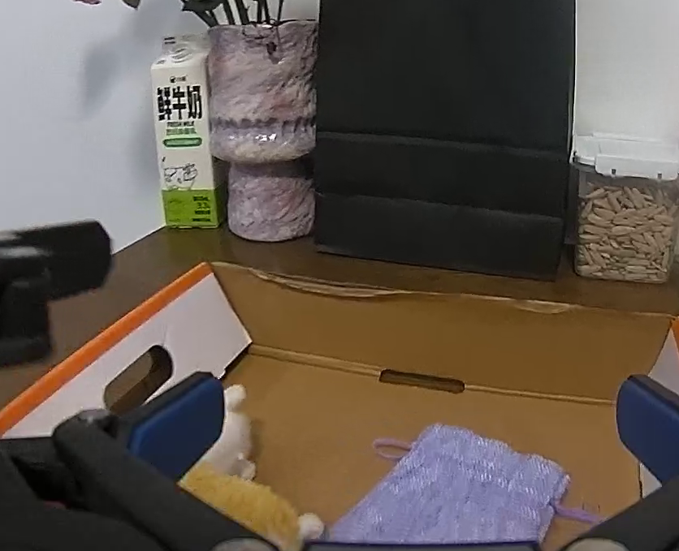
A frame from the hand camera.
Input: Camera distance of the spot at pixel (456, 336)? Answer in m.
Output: It's 0.396 m away.
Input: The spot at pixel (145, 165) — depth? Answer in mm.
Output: 874 mm, roughly.
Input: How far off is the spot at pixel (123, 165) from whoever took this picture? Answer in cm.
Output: Around 89.2 cm.
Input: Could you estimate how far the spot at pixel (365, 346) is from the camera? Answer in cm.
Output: 42.7 cm or so.
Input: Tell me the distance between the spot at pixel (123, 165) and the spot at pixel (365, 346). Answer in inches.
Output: ~24.6 in
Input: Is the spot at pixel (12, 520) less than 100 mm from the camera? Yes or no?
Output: Yes.
